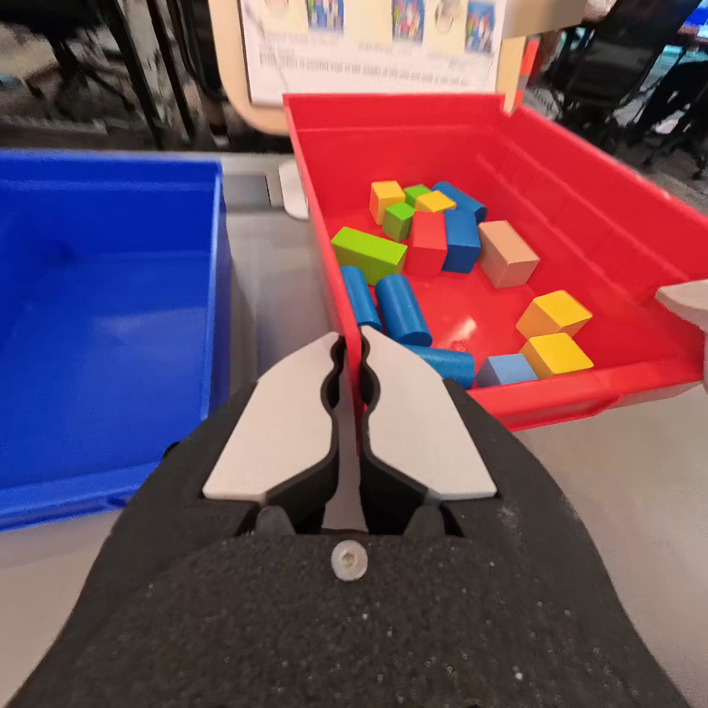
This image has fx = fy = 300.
The spot at (136, 434) — depth? (in cm) Return JSON. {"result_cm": 24}
The spot at (44, 399) — depth? (in cm) Return JSON. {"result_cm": 24}
The spot at (629, 502) — depth? (in cm) Return JSON. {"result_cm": 25}
